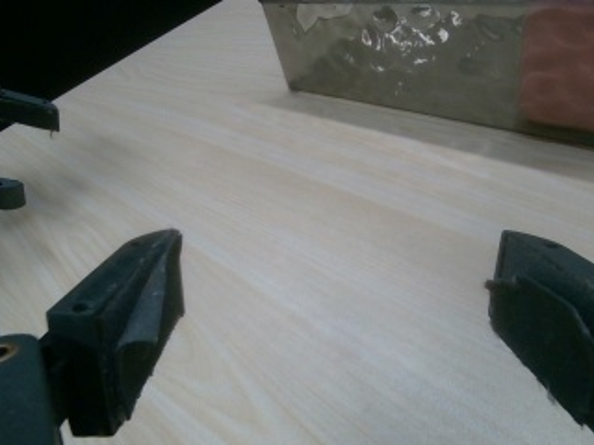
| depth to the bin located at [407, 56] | 24.8cm |
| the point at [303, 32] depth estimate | 29.1cm |
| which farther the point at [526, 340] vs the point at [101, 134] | the point at [101, 134] |
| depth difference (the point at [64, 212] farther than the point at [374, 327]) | 13.4cm |
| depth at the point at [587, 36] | 18.0cm |
